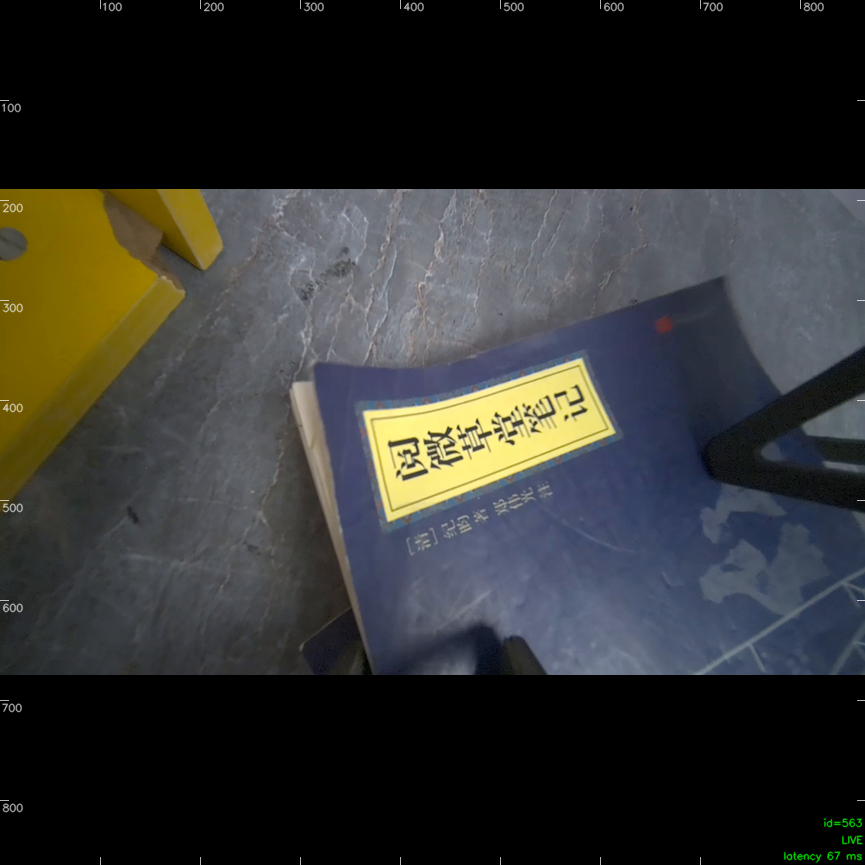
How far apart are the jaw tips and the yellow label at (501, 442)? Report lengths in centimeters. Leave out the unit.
6.8
